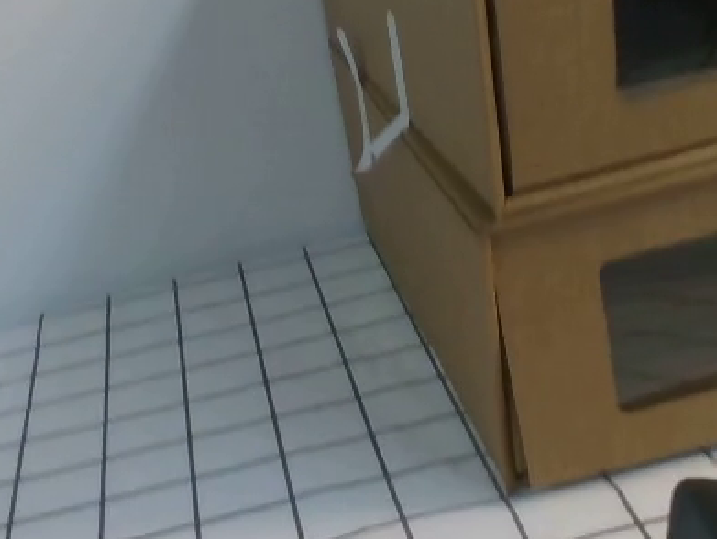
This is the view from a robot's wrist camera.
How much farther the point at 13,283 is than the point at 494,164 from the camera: 0.318 m.
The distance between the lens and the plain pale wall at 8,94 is 0.702 m.
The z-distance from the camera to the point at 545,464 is 0.489 m.
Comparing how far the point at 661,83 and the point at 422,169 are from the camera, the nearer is the point at 661,83.
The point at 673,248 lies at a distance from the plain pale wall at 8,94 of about 0.433 m.
